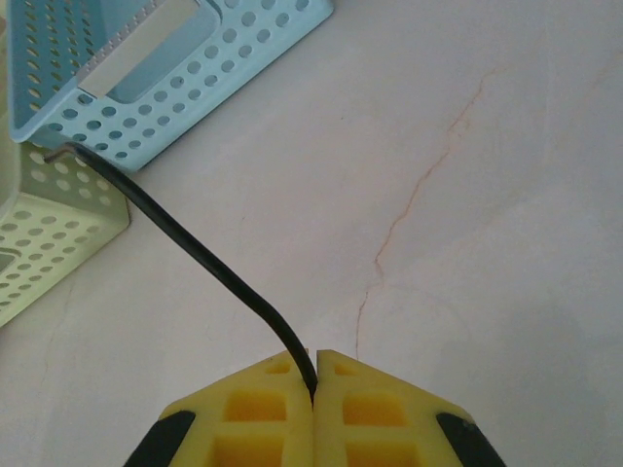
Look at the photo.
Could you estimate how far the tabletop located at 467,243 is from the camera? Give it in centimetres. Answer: Approximately 16.9 cm
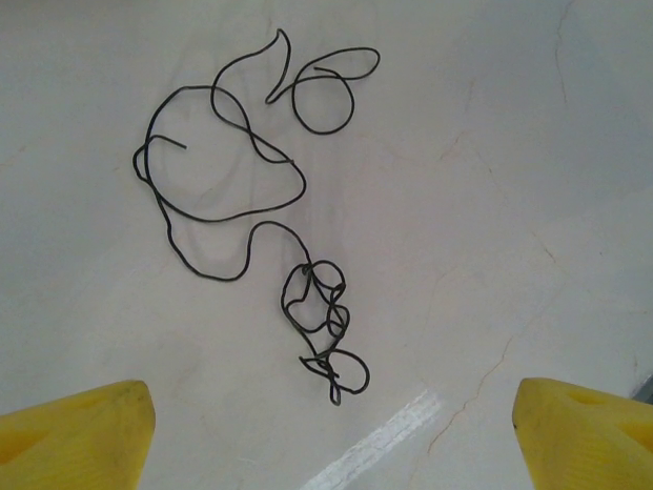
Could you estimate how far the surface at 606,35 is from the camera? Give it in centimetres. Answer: Approximately 41.6 cm
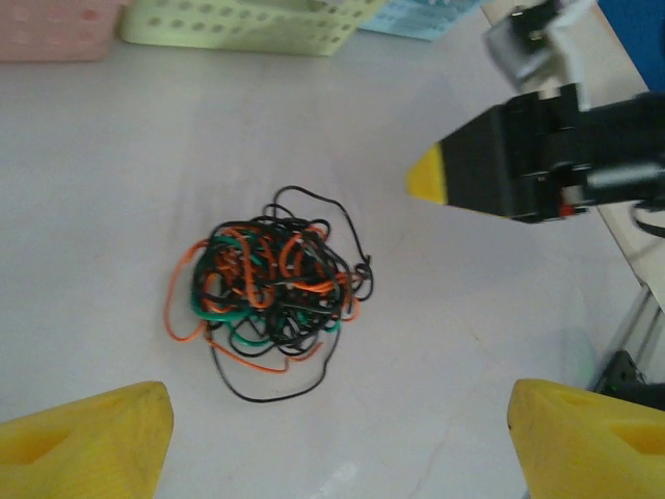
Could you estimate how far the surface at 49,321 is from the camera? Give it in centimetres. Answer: Approximately 18.5 cm
